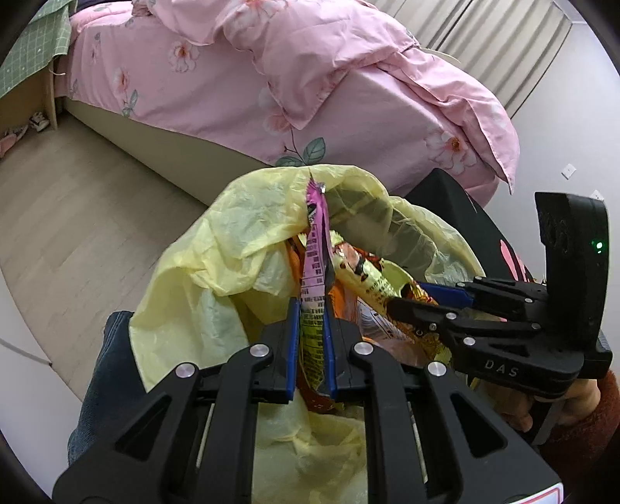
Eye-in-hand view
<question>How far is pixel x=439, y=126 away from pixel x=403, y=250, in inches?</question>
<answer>10.7 in.</answer>
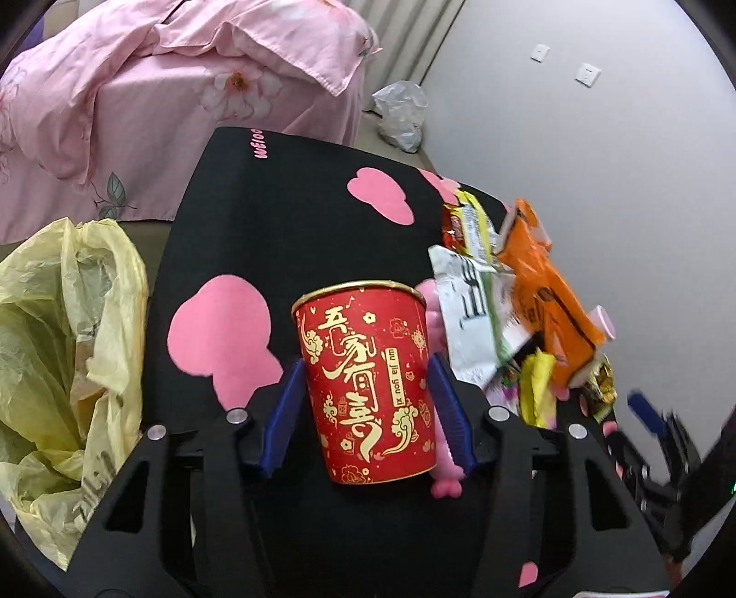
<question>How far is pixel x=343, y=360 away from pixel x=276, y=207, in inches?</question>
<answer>6.0 in.</answer>
